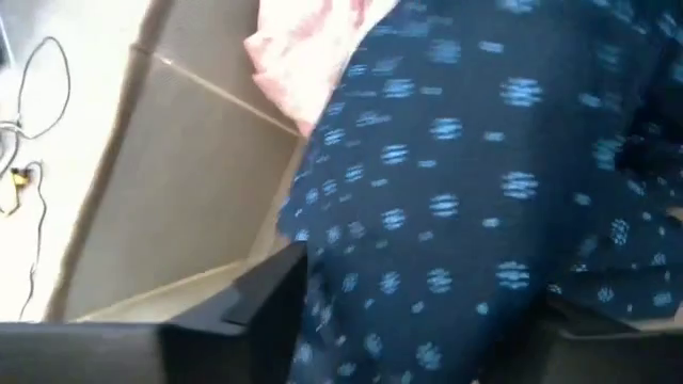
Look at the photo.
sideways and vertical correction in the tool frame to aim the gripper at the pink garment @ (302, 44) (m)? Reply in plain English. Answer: It's 0.032 meters to the left and 0.068 meters up.
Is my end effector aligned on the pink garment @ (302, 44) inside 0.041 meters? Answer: no
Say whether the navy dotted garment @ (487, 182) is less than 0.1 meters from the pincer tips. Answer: yes
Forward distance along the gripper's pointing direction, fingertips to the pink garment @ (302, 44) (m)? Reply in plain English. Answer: Something like 0.091 meters.
